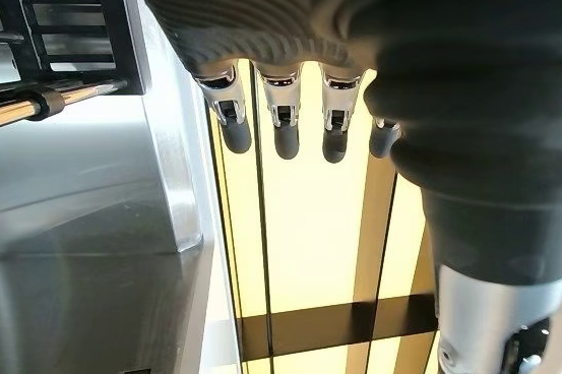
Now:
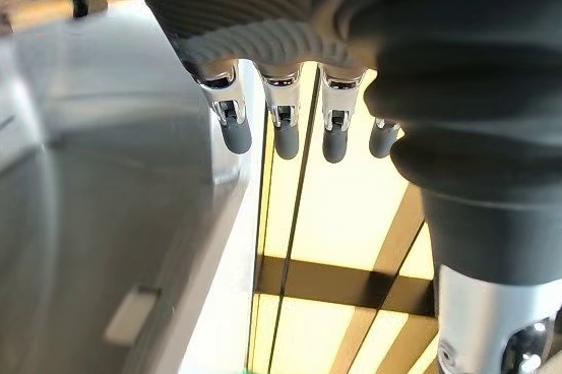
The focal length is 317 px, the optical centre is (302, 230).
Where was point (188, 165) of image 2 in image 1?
[149, 241]
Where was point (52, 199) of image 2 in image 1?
[10, 311]
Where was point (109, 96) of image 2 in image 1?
[55, 195]
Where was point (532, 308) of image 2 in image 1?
on the gripper
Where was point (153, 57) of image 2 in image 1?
[96, 149]
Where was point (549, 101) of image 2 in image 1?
on the gripper
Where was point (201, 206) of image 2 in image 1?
[171, 277]
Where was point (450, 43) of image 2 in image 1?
on the gripper
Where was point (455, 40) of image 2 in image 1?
on the gripper
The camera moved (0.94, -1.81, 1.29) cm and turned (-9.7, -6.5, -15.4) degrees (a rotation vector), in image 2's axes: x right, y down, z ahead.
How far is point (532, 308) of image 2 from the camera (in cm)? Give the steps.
In image 1: it moves with the camera, so can't triangulate
Depth by eye ≈ 6.5 cm
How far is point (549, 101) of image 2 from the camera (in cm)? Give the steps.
In image 1: it moves with the camera, so can't triangulate
Depth by eye ≈ 4.6 cm
